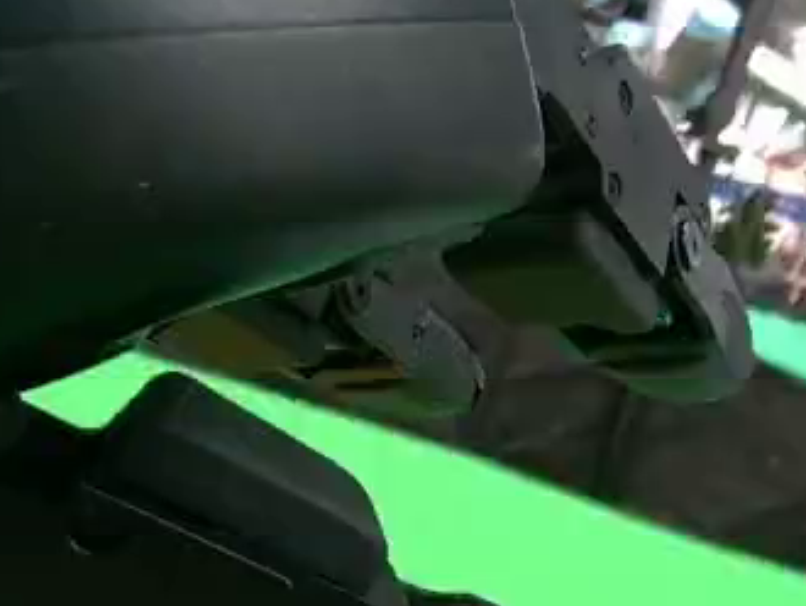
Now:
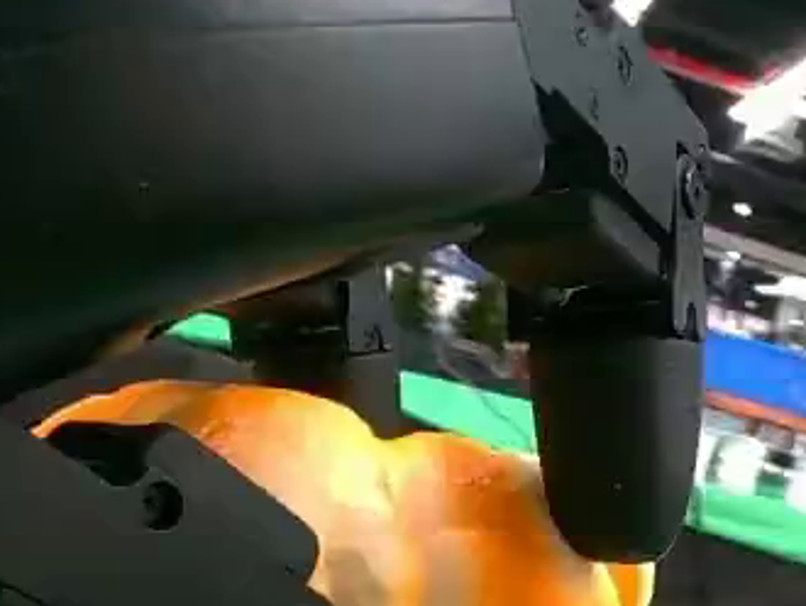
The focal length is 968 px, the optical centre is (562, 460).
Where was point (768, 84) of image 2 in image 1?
out of view
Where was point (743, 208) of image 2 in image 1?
out of view
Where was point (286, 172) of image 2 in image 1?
on the gripper
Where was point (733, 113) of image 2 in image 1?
out of view
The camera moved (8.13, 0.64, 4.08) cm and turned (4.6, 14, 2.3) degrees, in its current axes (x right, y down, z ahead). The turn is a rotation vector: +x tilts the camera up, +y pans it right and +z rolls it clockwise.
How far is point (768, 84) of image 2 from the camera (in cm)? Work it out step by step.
In image 1: out of view, so can't triangulate
Estimated depth ≈ 539.5 cm
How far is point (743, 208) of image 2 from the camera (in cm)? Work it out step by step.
In image 1: out of view, so can't triangulate
Estimated depth ≈ 600.2 cm
